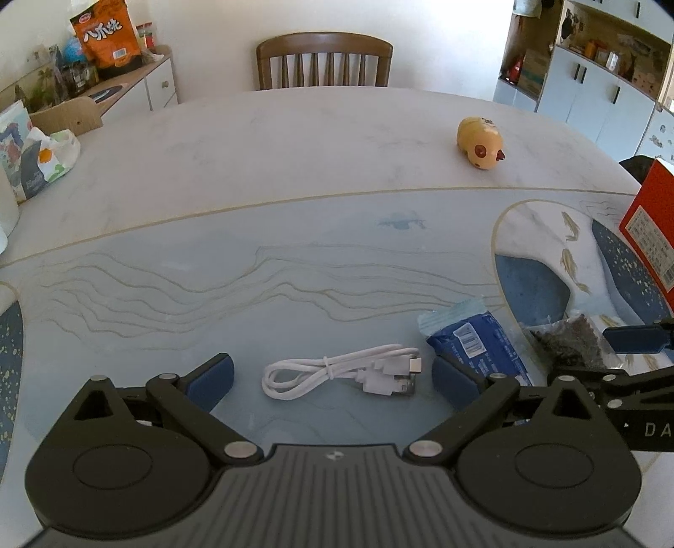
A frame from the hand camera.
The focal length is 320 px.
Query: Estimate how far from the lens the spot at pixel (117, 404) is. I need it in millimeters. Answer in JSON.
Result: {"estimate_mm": 67}
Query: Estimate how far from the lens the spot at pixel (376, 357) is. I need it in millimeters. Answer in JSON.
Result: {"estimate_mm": 148}
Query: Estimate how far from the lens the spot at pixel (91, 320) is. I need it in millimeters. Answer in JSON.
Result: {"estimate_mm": 163}
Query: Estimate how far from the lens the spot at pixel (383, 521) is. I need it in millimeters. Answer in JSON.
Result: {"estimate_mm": 40}
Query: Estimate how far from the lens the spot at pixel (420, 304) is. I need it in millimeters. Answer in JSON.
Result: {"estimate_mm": 186}
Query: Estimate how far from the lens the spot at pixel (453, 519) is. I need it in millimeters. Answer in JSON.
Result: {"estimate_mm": 39}
